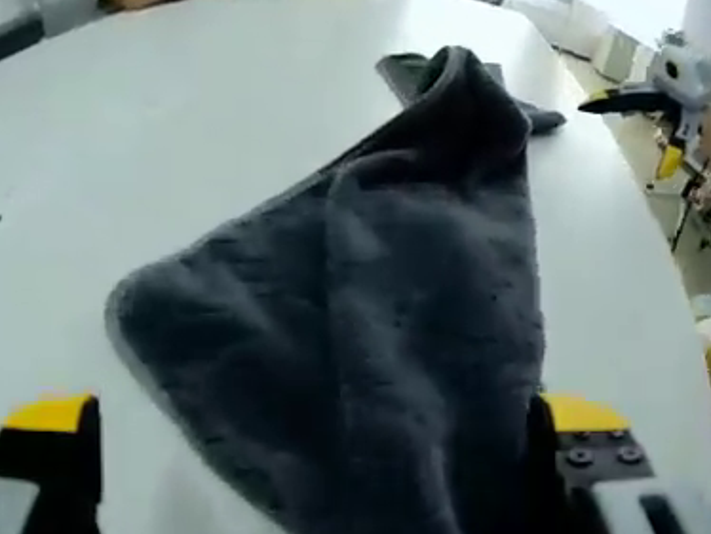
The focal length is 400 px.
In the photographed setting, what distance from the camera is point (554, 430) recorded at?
0.085 meters

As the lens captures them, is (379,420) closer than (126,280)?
Yes

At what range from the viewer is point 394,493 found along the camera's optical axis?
0.141m

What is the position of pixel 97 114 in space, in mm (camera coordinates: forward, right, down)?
(393, -317, -179)

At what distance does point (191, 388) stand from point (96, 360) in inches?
2.68

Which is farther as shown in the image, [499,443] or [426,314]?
[426,314]

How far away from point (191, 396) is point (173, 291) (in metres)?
0.065

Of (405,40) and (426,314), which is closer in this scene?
(426,314)

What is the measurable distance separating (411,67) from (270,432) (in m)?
0.517

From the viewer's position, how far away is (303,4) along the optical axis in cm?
92.3

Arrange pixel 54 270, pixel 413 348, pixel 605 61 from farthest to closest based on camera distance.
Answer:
pixel 605 61 > pixel 54 270 > pixel 413 348

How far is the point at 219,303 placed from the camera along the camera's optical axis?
0.214 m

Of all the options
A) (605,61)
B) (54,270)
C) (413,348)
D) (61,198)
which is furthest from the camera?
(605,61)

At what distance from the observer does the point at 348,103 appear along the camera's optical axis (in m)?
0.459

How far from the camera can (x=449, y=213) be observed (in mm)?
274

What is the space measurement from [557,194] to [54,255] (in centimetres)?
46.1

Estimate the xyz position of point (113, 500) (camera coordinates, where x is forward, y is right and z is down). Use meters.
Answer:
(0.142, -0.112, 0.117)

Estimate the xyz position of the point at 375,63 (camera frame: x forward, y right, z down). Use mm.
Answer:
(589, 35, -327)

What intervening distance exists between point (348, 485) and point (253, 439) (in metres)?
0.048

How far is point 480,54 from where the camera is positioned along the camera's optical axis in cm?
74.8

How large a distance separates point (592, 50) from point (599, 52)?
41.6 cm

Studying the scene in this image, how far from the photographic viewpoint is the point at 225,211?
11.40 inches

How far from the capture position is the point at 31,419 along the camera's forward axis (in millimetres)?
74
